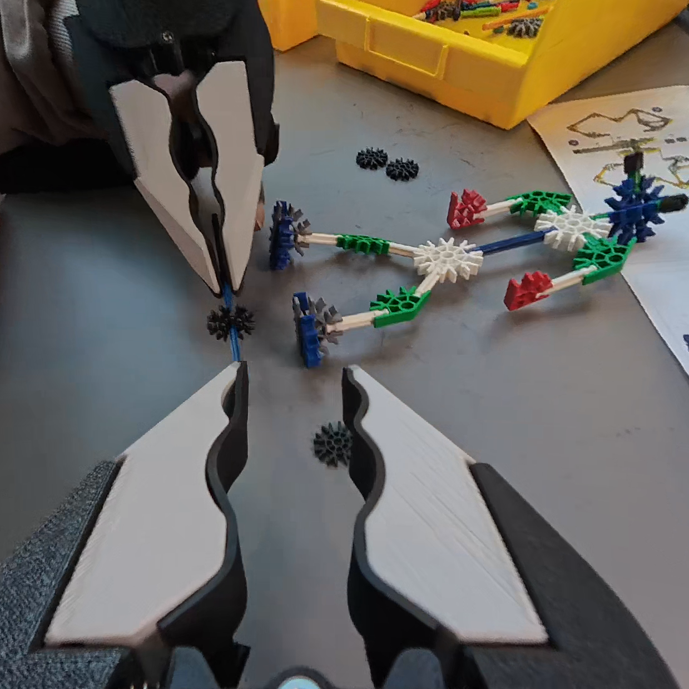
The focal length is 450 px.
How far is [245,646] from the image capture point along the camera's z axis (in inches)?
5.97

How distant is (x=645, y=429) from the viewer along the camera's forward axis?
0.22 metres

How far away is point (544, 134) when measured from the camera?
0.38 m

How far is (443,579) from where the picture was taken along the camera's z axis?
6.8 cm

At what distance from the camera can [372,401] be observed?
116 millimetres

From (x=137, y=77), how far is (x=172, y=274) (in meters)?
0.10

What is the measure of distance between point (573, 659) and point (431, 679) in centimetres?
2.0

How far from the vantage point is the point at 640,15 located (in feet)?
1.40

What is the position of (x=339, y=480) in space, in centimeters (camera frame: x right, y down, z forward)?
(-0.3, 6.4, 19.8)

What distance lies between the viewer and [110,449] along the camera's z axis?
0.20 metres

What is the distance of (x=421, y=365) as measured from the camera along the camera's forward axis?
0.24 meters

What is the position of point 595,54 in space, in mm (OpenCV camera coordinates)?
(188, -214, 412)

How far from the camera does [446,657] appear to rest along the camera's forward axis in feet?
0.19

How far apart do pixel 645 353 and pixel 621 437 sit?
56 mm

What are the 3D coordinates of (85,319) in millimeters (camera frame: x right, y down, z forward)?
(-157, -13, 260)
